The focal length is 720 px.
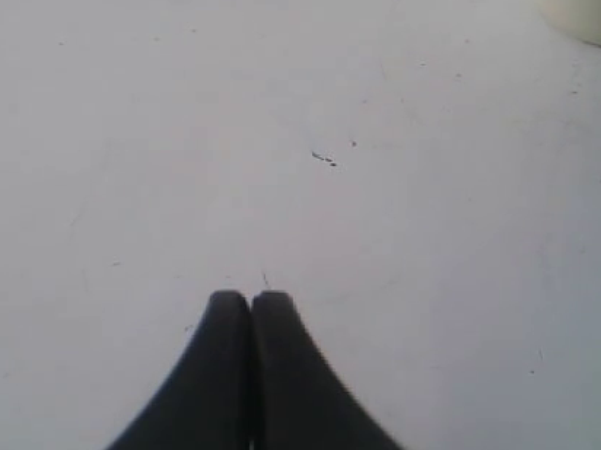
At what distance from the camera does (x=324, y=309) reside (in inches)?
10.50

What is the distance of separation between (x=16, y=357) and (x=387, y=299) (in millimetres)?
135

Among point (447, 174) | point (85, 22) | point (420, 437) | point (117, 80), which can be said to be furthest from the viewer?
point (85, 22)

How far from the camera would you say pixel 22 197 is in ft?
1.024

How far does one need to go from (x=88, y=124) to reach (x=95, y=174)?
0.120 ft

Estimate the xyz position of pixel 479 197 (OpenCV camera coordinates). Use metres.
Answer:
(0.072, -0.012, 0.299)

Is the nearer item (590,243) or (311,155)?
(590,243)

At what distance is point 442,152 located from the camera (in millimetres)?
317

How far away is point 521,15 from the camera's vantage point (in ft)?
1.245

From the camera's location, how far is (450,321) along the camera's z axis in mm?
262

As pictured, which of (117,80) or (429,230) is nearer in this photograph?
(429,230)

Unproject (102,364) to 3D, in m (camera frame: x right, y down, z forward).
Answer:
(-0.070, 0.049, 0.256)

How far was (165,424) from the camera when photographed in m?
0.079

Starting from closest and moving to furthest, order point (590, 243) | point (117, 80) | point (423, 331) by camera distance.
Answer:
point (423, 331), point (590, 243), point (117, 80)

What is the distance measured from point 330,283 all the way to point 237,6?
0.202 meters

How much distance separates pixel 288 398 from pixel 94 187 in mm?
249

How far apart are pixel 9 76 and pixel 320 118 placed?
0.569ft

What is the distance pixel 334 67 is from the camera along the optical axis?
0.360 m

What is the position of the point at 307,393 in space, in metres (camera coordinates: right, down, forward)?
(0.001, 0.020, 0.087)

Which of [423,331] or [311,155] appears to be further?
[311,155]

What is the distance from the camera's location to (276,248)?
286 millimetres

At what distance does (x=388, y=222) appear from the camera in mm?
292
